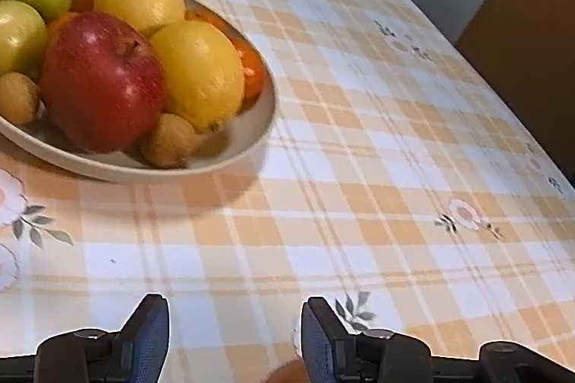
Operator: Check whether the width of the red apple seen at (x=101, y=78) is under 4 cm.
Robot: No
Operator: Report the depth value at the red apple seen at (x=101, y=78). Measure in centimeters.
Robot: Maybe 24.7 cm.
